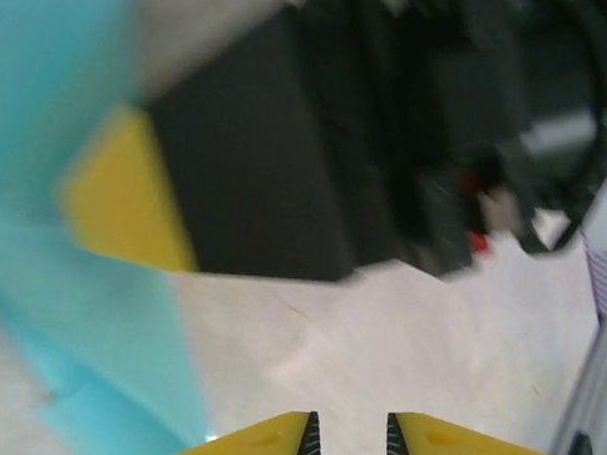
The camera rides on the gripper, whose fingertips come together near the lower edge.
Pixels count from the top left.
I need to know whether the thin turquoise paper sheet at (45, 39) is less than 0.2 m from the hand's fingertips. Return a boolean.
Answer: True
